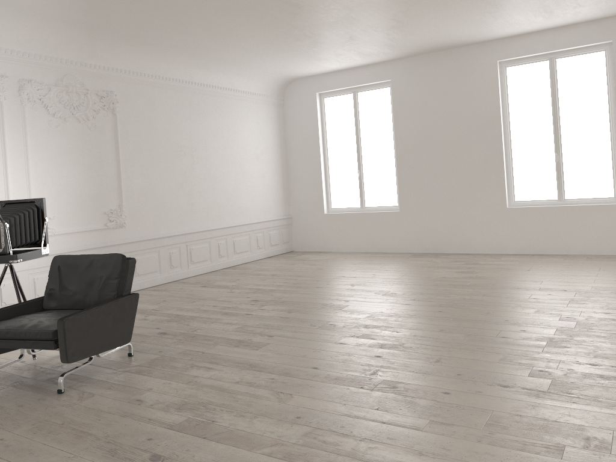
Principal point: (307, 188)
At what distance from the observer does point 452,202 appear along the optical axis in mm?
10018

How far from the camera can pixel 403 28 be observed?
27.4 feet

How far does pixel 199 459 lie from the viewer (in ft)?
9.64

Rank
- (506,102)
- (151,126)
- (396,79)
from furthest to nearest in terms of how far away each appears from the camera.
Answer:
(396,79) > (506,102) > (151,126)

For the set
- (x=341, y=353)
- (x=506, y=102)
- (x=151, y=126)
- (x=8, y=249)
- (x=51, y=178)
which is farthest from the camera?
(x=506, y=102)

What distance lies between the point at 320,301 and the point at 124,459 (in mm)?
3867

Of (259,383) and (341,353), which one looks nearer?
(259,383)

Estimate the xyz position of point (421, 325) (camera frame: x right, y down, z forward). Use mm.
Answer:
(1130, 1362, 5298)

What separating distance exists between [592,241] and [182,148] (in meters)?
7.09

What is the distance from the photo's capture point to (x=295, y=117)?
11837 millimetres

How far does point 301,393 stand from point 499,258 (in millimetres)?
6252

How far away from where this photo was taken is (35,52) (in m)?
7.11

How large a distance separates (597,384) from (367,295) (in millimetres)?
3494

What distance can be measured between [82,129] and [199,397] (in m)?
5.15

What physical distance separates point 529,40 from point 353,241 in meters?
5.06

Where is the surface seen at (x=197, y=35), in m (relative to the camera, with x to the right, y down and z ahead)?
(-1.65, -2.29, 7.95)

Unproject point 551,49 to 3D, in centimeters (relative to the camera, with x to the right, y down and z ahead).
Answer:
(413, -235, 900)

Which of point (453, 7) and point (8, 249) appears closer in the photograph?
point (8, 249)

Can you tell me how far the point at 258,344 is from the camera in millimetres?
5022

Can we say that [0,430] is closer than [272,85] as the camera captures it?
Yes

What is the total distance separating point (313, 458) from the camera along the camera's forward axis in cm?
286

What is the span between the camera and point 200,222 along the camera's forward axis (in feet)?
31.5

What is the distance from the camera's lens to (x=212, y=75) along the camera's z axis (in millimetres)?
9927
